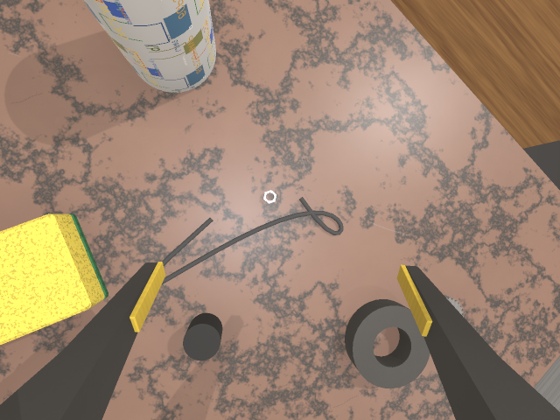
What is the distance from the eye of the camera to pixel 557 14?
426mm

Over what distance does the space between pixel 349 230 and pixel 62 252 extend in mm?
212

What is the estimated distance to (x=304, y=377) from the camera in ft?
0.85

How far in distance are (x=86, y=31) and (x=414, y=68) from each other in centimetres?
26.8

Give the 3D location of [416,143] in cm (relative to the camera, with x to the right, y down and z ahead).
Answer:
(11.9, -5.8, 27.4)

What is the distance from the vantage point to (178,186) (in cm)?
24.9

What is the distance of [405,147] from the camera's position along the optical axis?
0.894 ft

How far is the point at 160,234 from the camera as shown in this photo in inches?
9.71

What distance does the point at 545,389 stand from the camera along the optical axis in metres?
0.49

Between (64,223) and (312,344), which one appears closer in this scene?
(64,223)

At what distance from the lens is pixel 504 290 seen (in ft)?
0.93

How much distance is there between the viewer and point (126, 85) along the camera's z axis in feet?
0.80

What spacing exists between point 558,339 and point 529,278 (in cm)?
6.4

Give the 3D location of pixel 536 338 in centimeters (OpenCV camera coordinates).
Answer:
(23.5, 11.7, 28.7)

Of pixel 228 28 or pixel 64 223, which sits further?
pixel 228 28

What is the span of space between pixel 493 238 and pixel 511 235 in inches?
0.69

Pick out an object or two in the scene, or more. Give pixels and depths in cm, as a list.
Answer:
- nut [274,195]: 25.3 cm
- can [161,38]: 17.1 cm
- sponge [45,275]: 20.8 cm
- cap [203,337]: 22.6 cm

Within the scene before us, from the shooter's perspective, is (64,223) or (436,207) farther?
(436,207)
